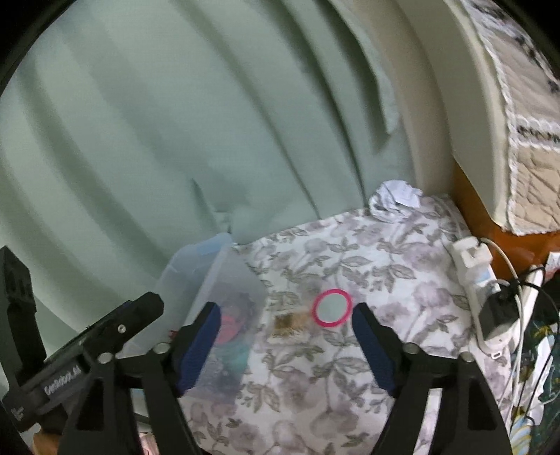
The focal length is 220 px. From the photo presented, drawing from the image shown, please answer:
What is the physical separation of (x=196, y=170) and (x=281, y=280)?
31.9 centimetres

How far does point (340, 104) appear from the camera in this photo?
0.916ft

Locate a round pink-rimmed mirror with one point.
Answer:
(332,308)

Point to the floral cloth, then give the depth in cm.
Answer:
[385, 280], 32.9 cm

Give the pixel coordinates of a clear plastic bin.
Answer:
(231, 277)

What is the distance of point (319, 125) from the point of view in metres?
0.315

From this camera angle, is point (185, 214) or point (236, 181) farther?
point (185, 214)

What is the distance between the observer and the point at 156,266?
505 millimetres

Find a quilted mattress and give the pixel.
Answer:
(525,158)

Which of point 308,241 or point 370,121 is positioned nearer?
point 370,121

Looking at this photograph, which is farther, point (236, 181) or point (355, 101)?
point (236, 181)

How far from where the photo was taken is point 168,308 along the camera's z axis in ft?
1.362

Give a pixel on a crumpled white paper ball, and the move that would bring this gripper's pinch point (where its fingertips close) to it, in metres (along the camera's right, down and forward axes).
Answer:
[395,201], offset (0.201, -0.117, 0.219)

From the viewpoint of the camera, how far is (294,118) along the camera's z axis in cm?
30.9

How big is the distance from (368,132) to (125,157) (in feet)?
1.747

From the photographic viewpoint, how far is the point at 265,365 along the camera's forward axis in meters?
0.335

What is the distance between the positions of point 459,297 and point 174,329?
0.547m

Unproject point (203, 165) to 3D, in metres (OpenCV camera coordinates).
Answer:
(-0.176, -0.176, 0.422)

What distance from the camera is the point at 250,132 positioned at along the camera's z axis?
38.4 cm

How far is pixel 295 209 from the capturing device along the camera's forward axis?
511 millimetres

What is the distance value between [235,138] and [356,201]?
0.290 meters

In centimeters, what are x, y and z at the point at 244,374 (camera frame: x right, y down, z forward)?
(-7.3, 23.6, 34.1)
